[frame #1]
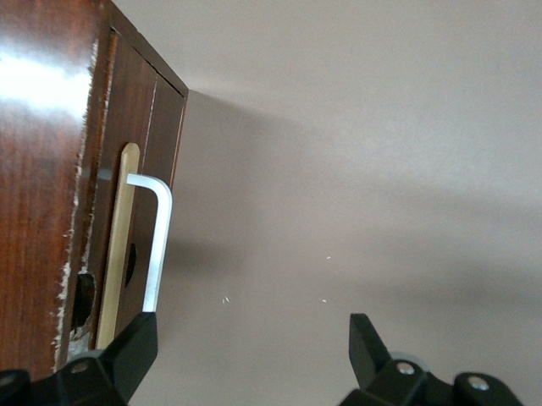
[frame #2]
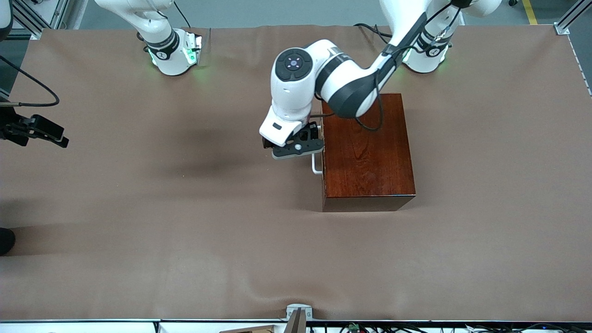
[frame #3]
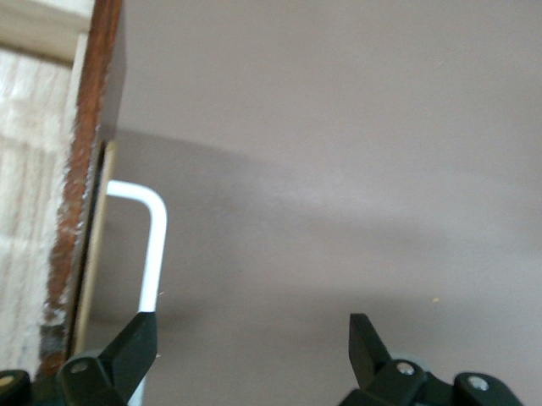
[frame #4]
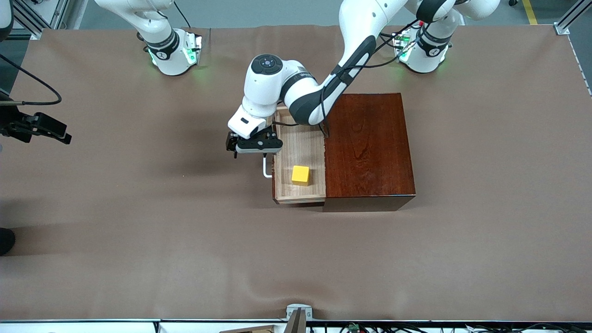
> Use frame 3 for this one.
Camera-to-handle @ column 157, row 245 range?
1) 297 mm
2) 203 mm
1) 297 mm
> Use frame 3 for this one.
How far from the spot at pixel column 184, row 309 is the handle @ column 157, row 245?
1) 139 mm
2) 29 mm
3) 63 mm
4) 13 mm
3) 63 mm
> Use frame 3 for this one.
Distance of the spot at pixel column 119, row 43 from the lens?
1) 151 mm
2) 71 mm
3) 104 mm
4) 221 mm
1) 151 mm
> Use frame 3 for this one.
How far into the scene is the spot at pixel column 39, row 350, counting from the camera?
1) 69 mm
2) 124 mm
2) 124 mm
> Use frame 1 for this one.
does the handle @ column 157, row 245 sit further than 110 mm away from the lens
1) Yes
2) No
1) Yes
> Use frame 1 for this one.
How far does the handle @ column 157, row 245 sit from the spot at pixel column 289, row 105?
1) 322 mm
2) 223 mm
2) 223 mm
